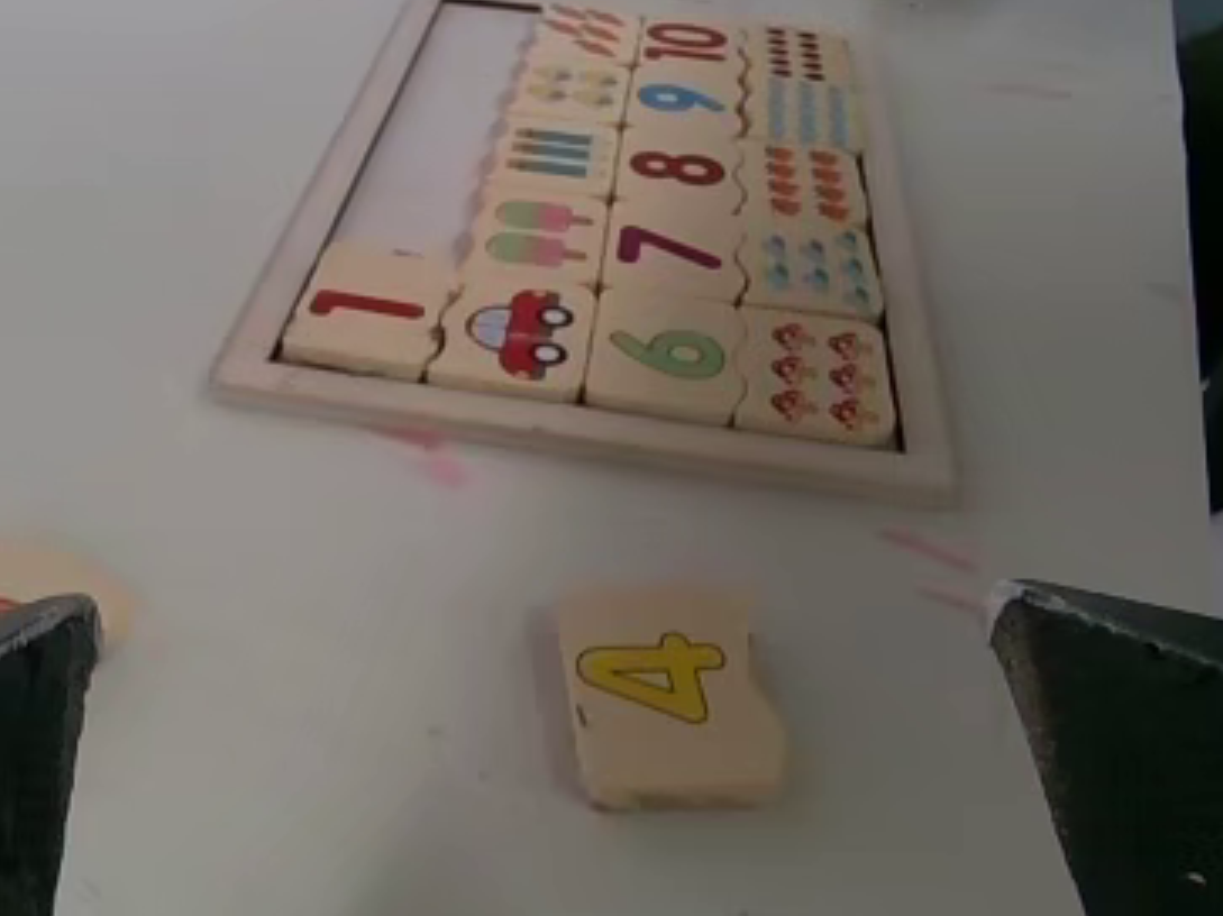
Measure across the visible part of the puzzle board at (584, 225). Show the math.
Physical size ≈ 13.4 cm
Edges: (311, 188), (918, 272)
Size in the image = √((918 - 311)² + (272 - 188)²) = 613 px
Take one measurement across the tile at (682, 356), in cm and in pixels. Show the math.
Physical size ≈ 2.7 cm
Edges: (593, 342), (736, 366)
Size in the image = √((736 - 593)² + (366 - 342)²) = 145 px
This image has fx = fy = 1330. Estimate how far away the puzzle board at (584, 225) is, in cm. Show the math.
Depth = focal length × physical size / size in the image = 1330 × 13.4 / 613 = 29.1 cm
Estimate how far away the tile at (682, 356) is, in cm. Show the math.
Depth = focal length × physical size / size in the image = 1330 × 2.7 / 145 = 24.8 cm
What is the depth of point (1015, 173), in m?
0.32
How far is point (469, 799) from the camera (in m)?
0.18
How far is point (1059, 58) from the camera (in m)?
0.38
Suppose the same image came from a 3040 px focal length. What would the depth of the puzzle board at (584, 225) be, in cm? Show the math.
Depth = focal length × physical size / size in the image = 3040 × 13.4 / 613 = 66.5 cm
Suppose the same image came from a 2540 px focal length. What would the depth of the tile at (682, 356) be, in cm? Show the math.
Depth = focal length × physical size / size in the image = 2540 × 2.7 / 145 = 47.3 cm
